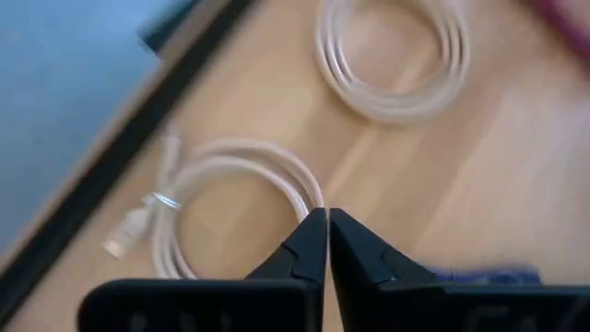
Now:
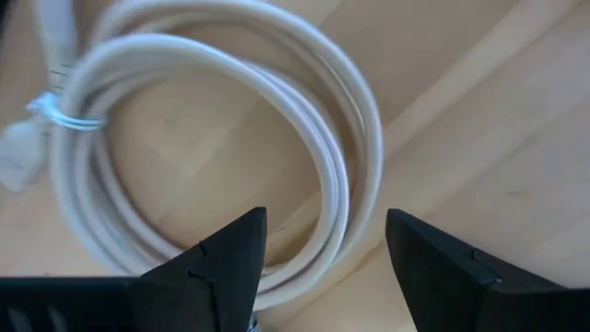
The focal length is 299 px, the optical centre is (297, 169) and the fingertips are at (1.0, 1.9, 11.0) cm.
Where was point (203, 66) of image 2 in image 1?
[242, 171]
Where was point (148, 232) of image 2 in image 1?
[192, 276]
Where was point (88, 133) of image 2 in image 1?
[175, 212]
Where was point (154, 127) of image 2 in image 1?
[205, 210]
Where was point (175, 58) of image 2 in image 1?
[227, 170]
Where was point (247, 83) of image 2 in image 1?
[265, 177]
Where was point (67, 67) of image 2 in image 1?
[168, 181]
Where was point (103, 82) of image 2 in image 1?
[191, 183]
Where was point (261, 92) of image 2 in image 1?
[272, 181]
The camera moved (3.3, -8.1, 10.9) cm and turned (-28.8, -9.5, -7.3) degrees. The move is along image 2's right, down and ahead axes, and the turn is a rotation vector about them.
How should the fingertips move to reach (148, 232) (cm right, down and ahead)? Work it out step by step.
In image 1: (192, 276)
Lens distortion: small
Without the rotation = (192, 276) rotated by (28.8, 9.5, 7.3) degrees = (246, 110)
Disparity in y = 110 − 232 = -122 px
Pixels from centre = 110 − 169 = -59 px
Depth = (focal length × move down − pixels from centre × move ahead) ÷ disparity = (299 × (-8.1) − (-59) × 10.9) ÷ (-122) = (-2421.9 − (-643.1)) ÷ (-122) = -1778.8 ÷ (-122) = 14.6 cm
Right of the camera = (x − centre x) × depth ÷ focal length = (148 − 297) × 14.6 ÷ 299 = -7.3 cm
Down from the camera = (y − centre y) × depth ÷ focal length = (232 − 169) × 14.6 ÷ 299 = 3.1 cm
Offset = (right, down, depth) − fingertips = (-7.3, 3.1, 14.6) − (1.0, 1.9, 11.0) = (-8.3, 1.2, 3.6) cm
Between the fingers? no
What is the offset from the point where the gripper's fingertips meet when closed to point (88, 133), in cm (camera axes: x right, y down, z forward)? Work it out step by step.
In image 1: (175, 212)
Lens distortion: small
Without the rotation = (175, 212) rotated by (28.8, 9.5, 7.3) degrees = (230, 45)
Disparity in x = 230 − 88 = 142 px
Pixels from centre = 230 − 297 = -67 px
Depth = (focal length × move right − pixels from centre × move ahead) ÷ disparity = (299 × 3.3 − (-67) × 10.9) ÷ 142 = (986.7 − (-730.3)) ÷ 142 = 1717 ÷ 142 = 12.1 cm
Right of the camera = (x − centre x) × depth ÷ focal length = (88 − 297) × 12.1 ÷ 299 = -8.5 cm
Down from the camera = (y − centre y) × depth ÷ focal length = (133 − 169) × 12.1 ÷ 299 = -1.5 cm
Offset = (right, down, depth) − fingertips = (-8.5, -1.5, 12.1) − (1.0, 1.9, 11.0) = (-9.5, -3.4, 1.1) cm
Between the fingers? no
